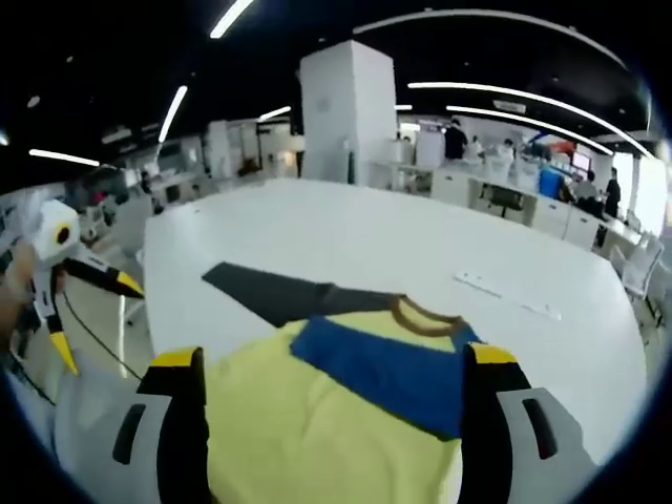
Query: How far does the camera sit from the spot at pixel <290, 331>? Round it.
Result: around 0.3 metres
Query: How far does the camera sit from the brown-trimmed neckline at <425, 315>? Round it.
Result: around 0.4 metres
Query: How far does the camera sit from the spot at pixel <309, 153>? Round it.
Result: around 3.0 metres
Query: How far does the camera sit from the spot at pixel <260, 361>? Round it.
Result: around 0.3 metres
